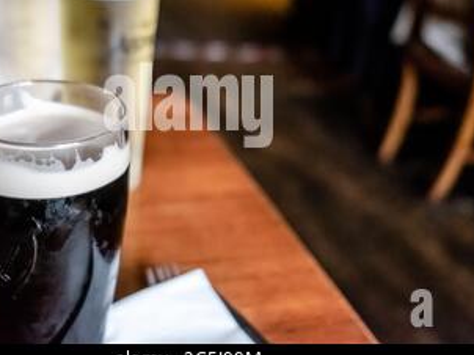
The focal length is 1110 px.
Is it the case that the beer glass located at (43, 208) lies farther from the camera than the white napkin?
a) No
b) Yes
a) No
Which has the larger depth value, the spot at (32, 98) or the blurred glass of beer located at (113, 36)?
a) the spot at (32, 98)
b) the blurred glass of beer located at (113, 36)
b) the blurred glass of beer located at (113, 36)
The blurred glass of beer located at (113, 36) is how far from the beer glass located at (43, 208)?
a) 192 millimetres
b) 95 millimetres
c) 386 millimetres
a) 192 millimetres
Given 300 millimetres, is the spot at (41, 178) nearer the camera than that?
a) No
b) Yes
a) No
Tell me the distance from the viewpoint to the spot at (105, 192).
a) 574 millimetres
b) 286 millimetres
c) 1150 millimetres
a) 574 millimetres
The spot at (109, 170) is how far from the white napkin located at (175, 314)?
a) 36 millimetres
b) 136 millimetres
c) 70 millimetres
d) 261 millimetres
b) 136 millimetres
